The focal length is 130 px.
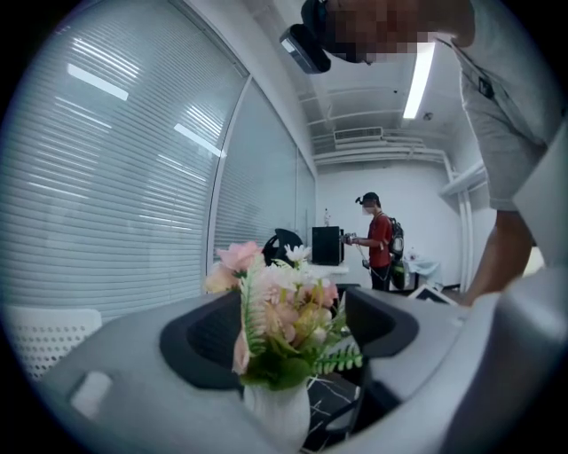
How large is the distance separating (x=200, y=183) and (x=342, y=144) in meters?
2.886

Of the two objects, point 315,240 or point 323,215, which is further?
point 323,215

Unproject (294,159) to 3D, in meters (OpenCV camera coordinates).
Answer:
(0.093, -0.975, 1.806)

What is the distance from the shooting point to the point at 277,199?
52.43 inches

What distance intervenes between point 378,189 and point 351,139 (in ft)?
3.878

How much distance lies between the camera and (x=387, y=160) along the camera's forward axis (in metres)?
2.380

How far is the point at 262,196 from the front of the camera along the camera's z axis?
1090mm

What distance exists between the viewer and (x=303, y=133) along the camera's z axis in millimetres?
2118

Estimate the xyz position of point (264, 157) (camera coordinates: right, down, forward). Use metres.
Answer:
(-0.215, -0.626, 1.117)

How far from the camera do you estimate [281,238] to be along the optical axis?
0.719 m

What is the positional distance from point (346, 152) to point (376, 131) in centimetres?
86.1

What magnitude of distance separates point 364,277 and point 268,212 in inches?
89.17

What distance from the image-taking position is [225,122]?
70.4cm

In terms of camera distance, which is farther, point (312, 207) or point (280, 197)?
point (312, 207)

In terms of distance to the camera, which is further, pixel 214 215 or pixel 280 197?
pixel 280 197

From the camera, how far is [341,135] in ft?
8.127

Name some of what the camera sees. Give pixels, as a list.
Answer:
- flowers (282, 305)

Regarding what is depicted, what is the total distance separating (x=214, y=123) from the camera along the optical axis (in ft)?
2.059
